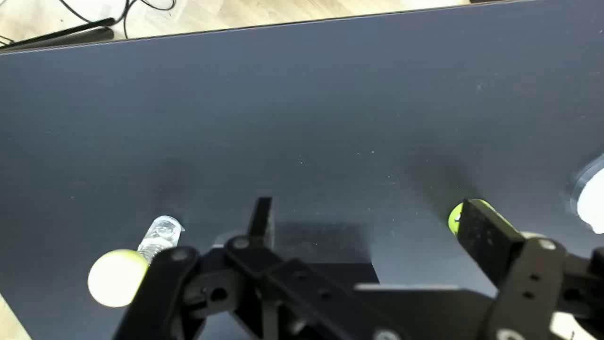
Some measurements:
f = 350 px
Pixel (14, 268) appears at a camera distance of 62 centimetres.
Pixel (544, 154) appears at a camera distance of 63 centimetres.
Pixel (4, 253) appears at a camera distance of 60 centimetres.
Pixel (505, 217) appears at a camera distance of 69 centimetres.
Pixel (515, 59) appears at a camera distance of 54 centimetres.
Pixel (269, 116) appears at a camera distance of 54 centimetres.
